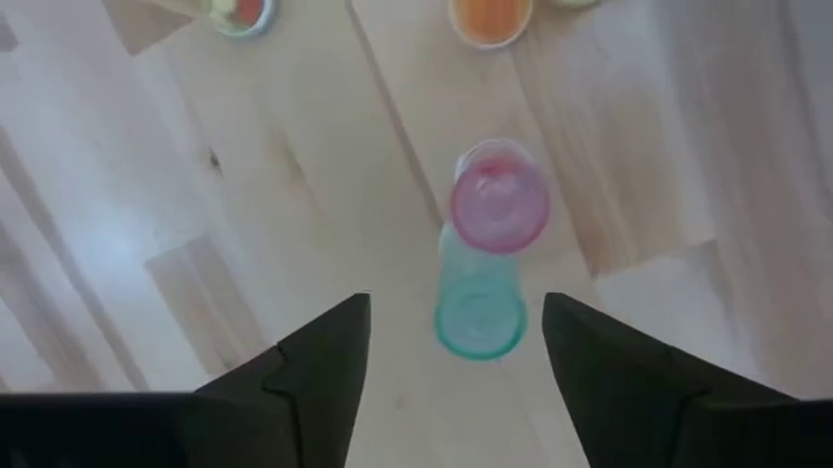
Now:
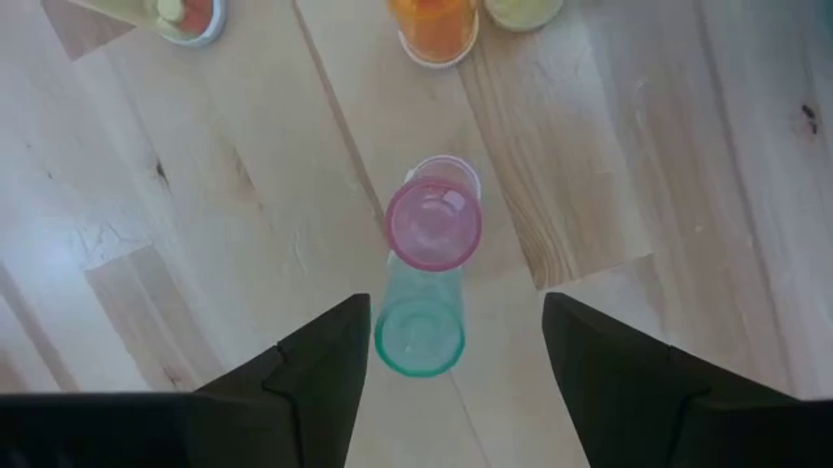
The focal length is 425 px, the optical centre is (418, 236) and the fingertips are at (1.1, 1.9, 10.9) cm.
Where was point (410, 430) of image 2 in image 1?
[468, 411]
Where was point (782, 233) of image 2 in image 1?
out of view
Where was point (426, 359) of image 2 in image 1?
[484, 341]
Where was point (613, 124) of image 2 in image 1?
[676, 100]
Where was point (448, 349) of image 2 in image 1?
[506, 331]
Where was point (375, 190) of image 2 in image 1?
[426, 176]
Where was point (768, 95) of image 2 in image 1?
out of view
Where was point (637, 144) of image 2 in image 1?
[702, 122]
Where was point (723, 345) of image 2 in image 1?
[799, 330]
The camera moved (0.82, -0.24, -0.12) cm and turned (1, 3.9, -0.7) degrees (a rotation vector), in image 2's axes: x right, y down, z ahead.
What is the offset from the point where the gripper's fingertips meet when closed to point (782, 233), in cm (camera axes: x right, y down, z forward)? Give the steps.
In image 1: out of view, so can't triangulate
Depth by eye ≈ 14.7 cm
Right of the camera ≈ 12.8 cm
Down from the camera ≈ -0.1 cm
Offset = (right, down, depth) − fingertips = (12.8, -0.1, 14.7) − (1.1, 1.9, 10.9) = (11.7, -2.0, 3.8) cm
Is that point where the fingertips would close? no
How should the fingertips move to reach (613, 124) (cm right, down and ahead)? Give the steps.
In image 1: (676, 100)
Lens distortion: small
Corrected for the turn = (676, 100) rotated by (-1, -3.9, 0.7) degrees = (638, 116)
Parallax in x = 638 − 613 = 25 px
Pixels from centre = 638 − 418 = 220 px
Depth = (focal length × move right − pixels from centre × move ahead) / parallax = (425 × 0.82 − 220 × (-0.12)) / 25 = (348.5 − (-26.4)) / 25 = 374.9 / 25 = 15.0 cm
Right of the camera = (x − centre x) × depth / focal length = (613 − 418) × 15.0 / 425 = 6.9 cm
Down from the camera = (y − centre y) × depth / focal length = (124 − 236) × 15.0 / 425 = -4.0 cm
Offset = (right, down, depth) − fingertips = (6.9, -4.0, 15.0) − (1.1, 1.9, 10.9) = (5.8, -5.9, 4.1) cm
Is that point where the fingertips would close? no
